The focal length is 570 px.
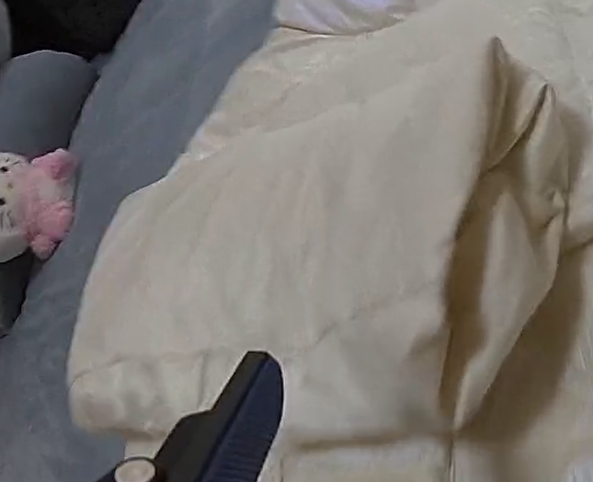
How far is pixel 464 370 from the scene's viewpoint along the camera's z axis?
155mm

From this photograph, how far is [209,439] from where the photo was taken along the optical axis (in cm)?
9.1

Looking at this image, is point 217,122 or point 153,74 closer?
point 217,122

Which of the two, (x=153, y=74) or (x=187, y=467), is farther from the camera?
(x=153, y=74)

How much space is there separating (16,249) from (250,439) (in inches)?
31.48

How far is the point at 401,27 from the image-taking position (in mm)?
296

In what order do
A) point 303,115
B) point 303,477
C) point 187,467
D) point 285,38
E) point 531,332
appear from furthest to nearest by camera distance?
point 285,38, point 303,115, point 303,477, point 531,332, point 187,467

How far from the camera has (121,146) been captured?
71.6 cm

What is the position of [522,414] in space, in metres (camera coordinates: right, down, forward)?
(0.069, 0.056, 0.164)

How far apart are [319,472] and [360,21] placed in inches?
10.09

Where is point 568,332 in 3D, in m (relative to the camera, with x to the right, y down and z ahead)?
(0.086, 0.031, 0.165)

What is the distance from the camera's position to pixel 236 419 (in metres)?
0.097

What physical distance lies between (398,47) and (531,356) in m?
0.187

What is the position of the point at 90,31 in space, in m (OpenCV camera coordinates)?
(-0.465, -0.429, 1.107)

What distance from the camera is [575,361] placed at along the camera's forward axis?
159 mm

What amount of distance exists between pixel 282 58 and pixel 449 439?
27.8 cm

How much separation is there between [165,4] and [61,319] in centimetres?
58.3

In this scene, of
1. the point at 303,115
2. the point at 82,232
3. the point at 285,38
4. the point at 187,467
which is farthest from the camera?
the point at 82,232

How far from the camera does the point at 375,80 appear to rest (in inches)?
11.56

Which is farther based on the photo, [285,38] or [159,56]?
[159,56]

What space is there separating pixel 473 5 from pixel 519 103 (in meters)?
0.114

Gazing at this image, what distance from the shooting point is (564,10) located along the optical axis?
0.199m

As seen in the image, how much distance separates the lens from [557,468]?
14.7 cm
